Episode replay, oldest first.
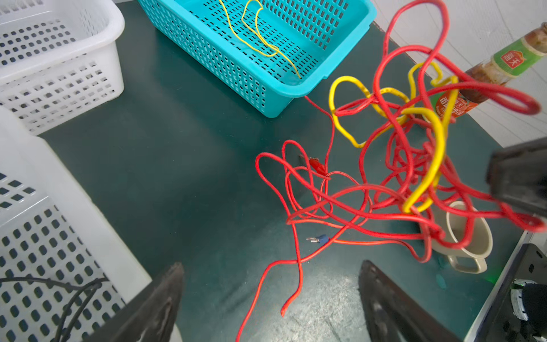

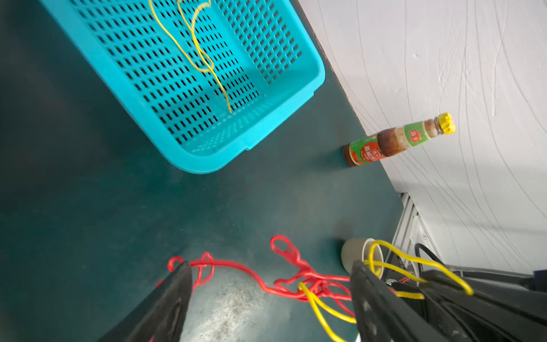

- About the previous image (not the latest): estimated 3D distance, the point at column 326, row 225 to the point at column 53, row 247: 31.4 centimeters
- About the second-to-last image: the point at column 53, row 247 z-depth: 20.1 centimeters
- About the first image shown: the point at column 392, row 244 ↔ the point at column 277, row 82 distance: 26.5 centimeters
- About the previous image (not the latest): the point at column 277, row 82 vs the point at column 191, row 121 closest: the point at column 277, row 82
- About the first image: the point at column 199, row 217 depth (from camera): 24.3 centimeters
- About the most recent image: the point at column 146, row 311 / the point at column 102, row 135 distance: 21.0 centimeters
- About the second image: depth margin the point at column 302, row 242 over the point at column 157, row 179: 10.0 centimeters
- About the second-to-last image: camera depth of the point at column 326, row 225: 27.0 centimeters
